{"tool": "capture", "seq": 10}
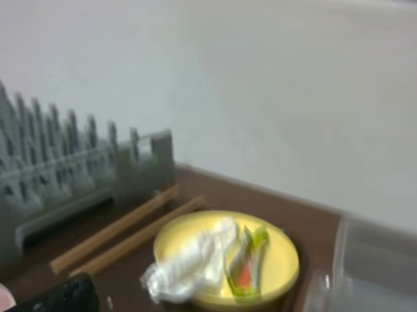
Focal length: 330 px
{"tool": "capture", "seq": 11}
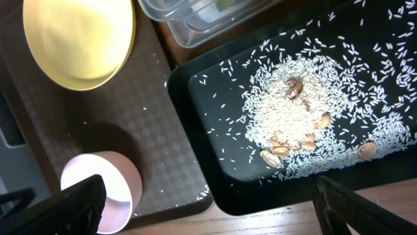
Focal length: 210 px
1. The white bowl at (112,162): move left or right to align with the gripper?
Right.
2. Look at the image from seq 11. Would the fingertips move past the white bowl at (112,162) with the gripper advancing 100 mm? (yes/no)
No.
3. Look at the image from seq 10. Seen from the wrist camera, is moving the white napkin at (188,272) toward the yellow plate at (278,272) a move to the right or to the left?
Right.
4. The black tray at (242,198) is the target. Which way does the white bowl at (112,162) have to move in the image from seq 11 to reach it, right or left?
Right.
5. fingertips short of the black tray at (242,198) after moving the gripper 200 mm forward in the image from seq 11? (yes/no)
No.
